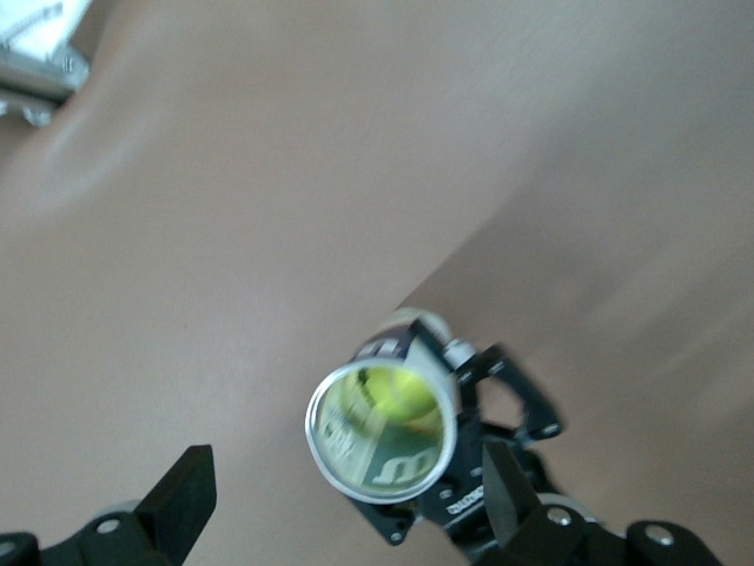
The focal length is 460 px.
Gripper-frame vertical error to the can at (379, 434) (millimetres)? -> down by 52 mm
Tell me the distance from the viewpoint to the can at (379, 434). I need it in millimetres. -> roughly 296 mm
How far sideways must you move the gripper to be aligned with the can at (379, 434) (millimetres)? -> right by 12 mm
